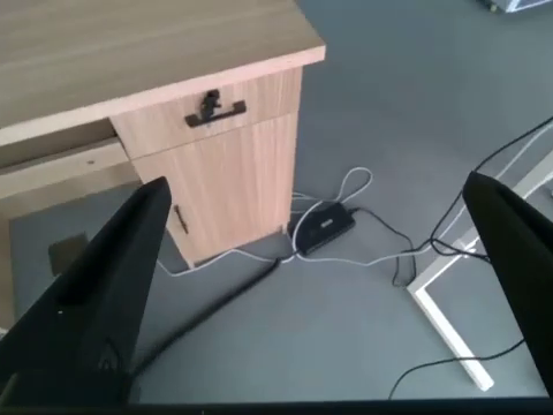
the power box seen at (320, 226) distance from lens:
4.0 feet.
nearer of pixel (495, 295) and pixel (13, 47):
Pixel (13, 47).
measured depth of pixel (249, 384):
3.4 feet.
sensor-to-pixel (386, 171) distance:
4.6 feet.
